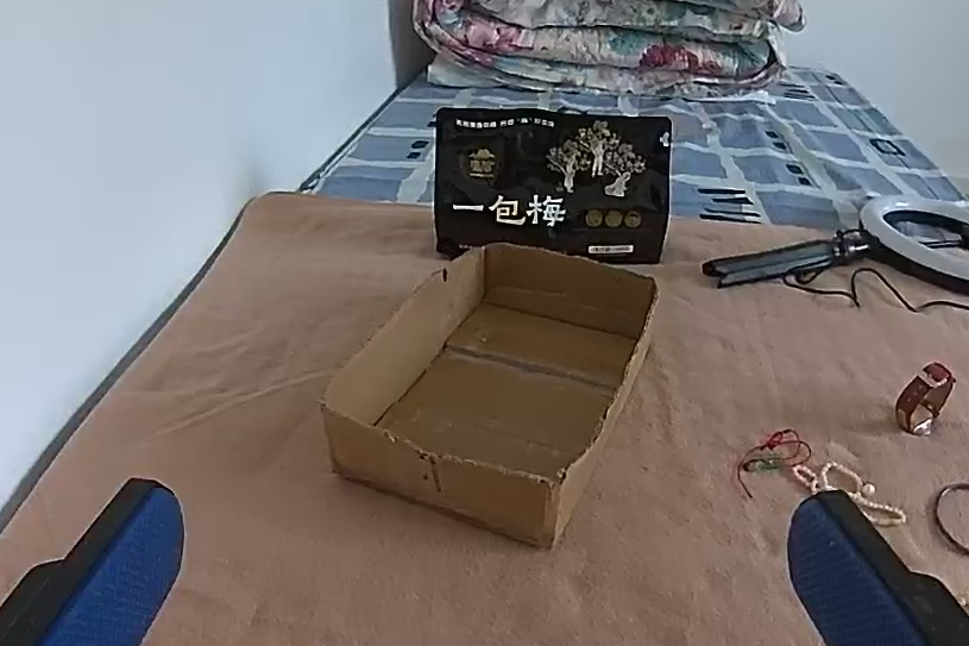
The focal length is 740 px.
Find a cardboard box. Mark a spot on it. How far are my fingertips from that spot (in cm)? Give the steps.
Where the fingertips would meet: at (477, 474), depth ~ 13.1 cm
Cardboard box: at (485, 397), depth ~ 54.7 cm
Ahead = object depth - fingertip depth = 54.7 - 13.1 = 41.6 cm
Right of the fingertips ~ 0.5 cm
Down from the fingertips ~ 5.2 cm
Total distance = sqrt(ahead**2 + right**2 + down**2) = sqrt(41.6**2 + 0.5**2 + 5.2**2) = 41.9 cm
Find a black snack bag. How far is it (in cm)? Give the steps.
Pixel: (578, 183)
Edges: (435, 179), (669, 190)
Size in the image = sqrt((669 - 435)**2 + (190 - 179)**2) = 234 px
True size ~ 23.3 cm
Distance = focal length * true size / size in the image = 740 * 23.3 / 234 = 73.7 cm
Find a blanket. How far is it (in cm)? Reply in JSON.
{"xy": [597, 6], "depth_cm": 129.2}
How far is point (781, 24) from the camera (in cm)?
127.5
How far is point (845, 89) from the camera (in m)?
1.506
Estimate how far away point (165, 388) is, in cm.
55.3
